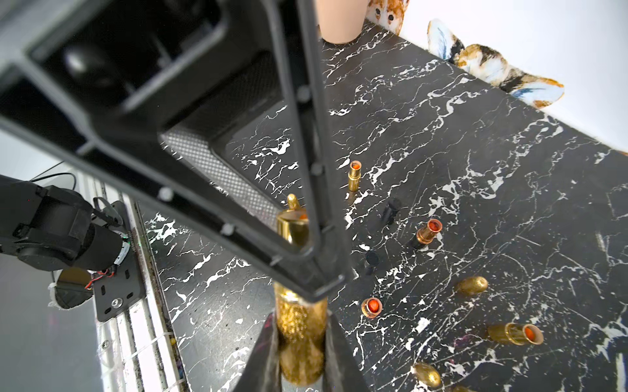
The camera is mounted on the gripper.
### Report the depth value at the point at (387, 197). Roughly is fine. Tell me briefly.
364 mm or so.

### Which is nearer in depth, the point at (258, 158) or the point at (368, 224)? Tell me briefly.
The point at (368, 224).

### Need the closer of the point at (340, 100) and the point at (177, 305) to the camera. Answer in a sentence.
The closer one is the point at (177, 305).

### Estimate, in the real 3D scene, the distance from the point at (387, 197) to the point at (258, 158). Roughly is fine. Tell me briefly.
About 250 mm.

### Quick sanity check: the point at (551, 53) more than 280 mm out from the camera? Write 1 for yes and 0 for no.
1

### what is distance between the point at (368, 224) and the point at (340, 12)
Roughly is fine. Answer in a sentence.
The distance is about 482 mm.

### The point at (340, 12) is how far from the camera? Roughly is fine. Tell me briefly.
Roughly 522 mm.

